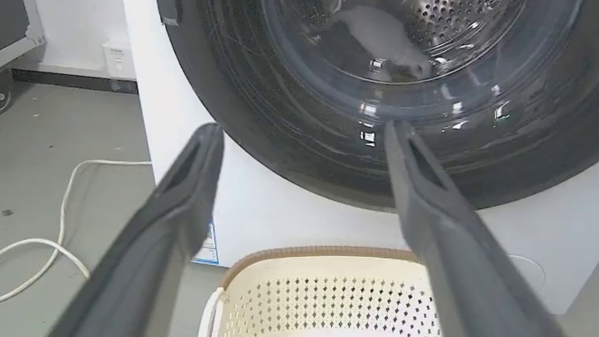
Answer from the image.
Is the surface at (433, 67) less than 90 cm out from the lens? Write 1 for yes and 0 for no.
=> 1
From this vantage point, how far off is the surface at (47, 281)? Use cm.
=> 68.9 cm.
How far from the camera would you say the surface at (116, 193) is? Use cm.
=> 85.3 cm.
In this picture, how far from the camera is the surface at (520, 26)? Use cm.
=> 39.7 cm.
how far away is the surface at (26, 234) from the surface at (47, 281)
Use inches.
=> 5.4 in.
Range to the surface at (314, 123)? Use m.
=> 0.454 m.
